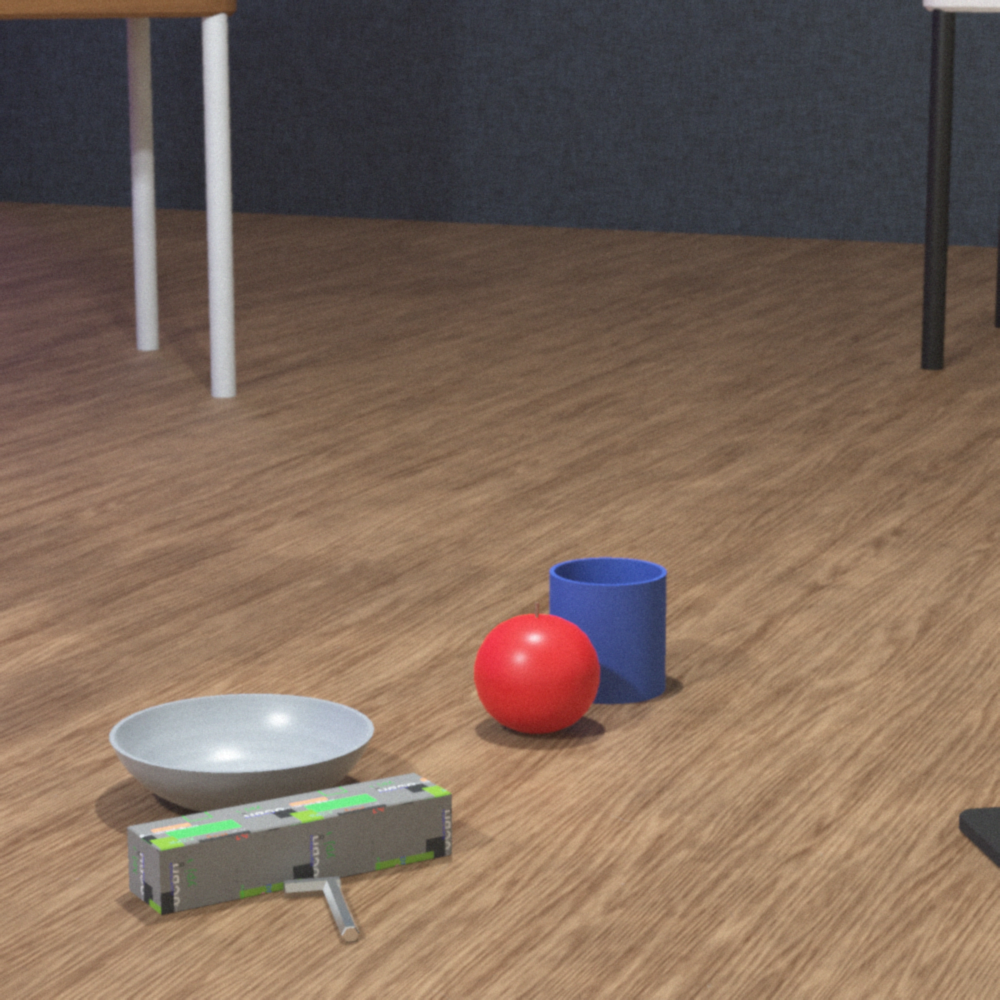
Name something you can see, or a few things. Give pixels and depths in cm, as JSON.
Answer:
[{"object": "mug", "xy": [617, 621], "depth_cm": 174.5}, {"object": "bowl", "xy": [240, 747], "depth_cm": 162.0}]

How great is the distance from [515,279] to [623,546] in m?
1.821

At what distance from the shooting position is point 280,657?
1875 millimetres

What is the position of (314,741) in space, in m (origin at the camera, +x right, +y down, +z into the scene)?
(-0.116, 0.151, 1.612)

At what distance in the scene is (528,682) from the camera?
65.08 inches

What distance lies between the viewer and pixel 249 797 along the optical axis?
4.911 feet

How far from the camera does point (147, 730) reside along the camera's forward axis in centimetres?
159.6

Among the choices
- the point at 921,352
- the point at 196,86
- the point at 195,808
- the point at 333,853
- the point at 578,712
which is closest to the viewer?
the point at 333,853

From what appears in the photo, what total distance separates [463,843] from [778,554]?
0.765m

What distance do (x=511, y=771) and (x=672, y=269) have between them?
2.575 meters

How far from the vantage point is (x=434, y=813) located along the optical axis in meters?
1.454

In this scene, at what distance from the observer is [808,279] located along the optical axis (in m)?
3.992

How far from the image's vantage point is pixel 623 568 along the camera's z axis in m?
1.815

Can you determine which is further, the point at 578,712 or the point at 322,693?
the point at 322,693

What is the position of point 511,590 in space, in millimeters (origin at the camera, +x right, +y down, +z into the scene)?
(9, 73, 2068)

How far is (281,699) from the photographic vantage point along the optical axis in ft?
5.354

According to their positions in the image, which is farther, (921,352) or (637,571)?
(921,352)

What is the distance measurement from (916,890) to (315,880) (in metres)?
0.329
